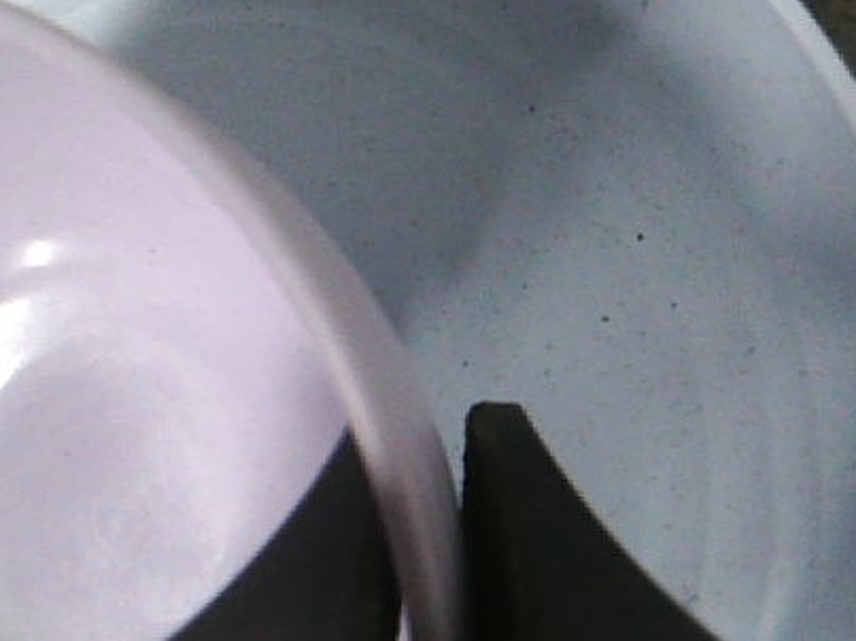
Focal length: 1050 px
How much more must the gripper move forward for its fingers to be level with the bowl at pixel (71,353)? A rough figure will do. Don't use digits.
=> four centimetres
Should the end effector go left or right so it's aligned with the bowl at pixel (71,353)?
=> left
